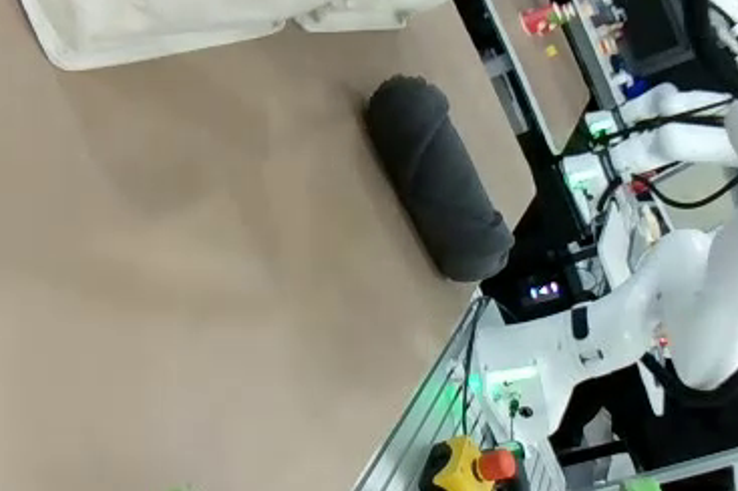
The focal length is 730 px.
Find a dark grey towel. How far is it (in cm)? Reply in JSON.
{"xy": [467, 238], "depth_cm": 69.2}
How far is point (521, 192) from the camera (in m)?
1.087
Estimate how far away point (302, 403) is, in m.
0.474
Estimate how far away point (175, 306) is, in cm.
40.0
